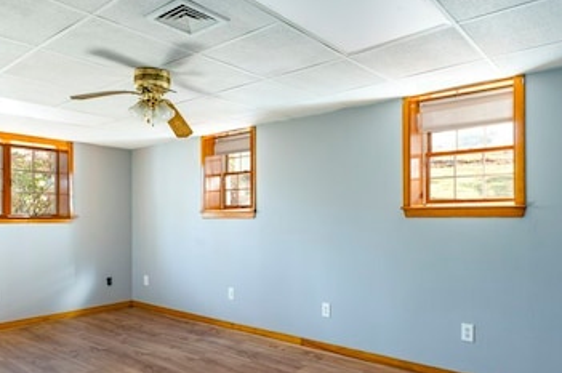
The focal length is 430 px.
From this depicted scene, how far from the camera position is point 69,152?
18.2ft

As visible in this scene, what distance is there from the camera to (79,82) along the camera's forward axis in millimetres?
3228

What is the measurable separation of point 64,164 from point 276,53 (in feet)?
13.1

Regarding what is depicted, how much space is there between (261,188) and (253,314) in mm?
1433

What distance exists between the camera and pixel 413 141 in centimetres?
376

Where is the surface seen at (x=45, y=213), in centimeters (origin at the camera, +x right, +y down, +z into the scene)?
(-306, 37, 534)

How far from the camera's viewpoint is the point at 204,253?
17.3 ft

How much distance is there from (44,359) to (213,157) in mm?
2905

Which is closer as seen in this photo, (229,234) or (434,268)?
(434,268)

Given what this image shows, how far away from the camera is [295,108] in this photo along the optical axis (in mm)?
4127

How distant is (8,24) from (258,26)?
4.38 feet

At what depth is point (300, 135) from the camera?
451 centimetres

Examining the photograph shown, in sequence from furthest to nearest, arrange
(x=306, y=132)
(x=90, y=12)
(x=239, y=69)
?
1. (x=306, y=132)
2. (x=239, y=69)
3. (x=90, y=12)

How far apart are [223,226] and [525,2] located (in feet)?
12.1

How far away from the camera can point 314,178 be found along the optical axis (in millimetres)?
4348

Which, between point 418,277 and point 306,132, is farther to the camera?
point 306,132

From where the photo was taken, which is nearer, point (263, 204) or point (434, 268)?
point (434, 268)

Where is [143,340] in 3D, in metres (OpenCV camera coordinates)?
(-1.50, 1.67, 4.39)

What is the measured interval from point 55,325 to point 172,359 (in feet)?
6.86

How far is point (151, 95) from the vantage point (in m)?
3.07

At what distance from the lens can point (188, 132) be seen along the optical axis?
340 cm

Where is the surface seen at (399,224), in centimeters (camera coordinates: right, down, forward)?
(102, 35, 376)

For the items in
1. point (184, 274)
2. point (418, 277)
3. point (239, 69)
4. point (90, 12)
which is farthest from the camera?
point (184, 274)
